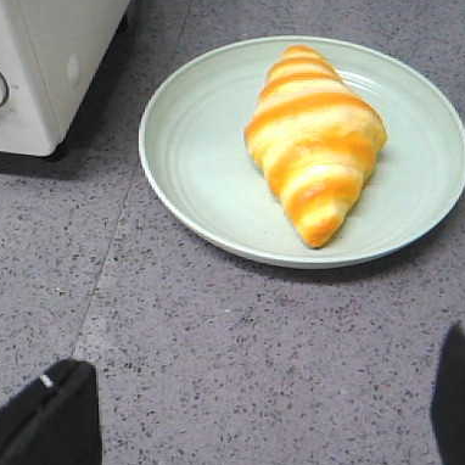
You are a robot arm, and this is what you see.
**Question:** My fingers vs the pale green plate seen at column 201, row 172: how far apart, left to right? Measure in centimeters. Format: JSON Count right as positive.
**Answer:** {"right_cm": -3.2}

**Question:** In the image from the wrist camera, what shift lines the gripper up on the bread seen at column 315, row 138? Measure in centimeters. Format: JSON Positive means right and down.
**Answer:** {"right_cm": 3.4, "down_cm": -0.6}

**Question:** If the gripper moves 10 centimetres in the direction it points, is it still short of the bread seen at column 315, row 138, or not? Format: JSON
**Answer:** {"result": true}

